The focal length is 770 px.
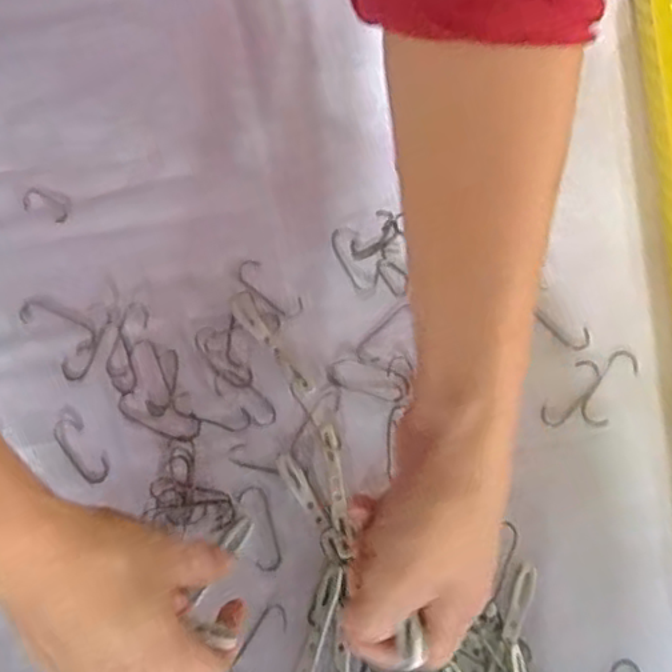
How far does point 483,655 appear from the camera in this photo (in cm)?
38.2

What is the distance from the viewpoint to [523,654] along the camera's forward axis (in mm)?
384

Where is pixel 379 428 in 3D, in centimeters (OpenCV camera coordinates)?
(2.3, 4.9, 41.6)

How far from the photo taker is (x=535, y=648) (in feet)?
1.277

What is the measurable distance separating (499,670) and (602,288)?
20.9 centimetres

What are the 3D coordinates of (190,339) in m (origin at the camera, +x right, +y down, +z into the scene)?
(-0.082, 0.001, 0.427)

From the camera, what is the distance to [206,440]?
0.413m

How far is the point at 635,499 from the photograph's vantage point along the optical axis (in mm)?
408

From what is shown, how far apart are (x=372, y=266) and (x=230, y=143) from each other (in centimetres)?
11.5

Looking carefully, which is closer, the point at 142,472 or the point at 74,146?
the point at 142,472

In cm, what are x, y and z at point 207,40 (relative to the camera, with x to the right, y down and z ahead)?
(-8.2, -18.7, 47.7)

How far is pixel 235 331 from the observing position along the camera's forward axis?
42.8 cm

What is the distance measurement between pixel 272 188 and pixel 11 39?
8.13 inches

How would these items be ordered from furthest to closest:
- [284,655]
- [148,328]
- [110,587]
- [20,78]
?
[20,78] > [148,328] > [284,655] > [110,587]

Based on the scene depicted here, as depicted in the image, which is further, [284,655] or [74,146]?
[74,146]

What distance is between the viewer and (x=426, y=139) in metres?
0.274

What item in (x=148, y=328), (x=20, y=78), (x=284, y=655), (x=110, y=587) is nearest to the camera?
(x=110, y=587)

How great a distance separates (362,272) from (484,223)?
0.182 m

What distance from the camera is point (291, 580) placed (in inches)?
15.61

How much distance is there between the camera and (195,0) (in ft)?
1.592

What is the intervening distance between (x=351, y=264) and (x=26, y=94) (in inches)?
9.29

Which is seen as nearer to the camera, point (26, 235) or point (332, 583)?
point (332, 583)

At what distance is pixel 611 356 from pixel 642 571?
0.368 ft
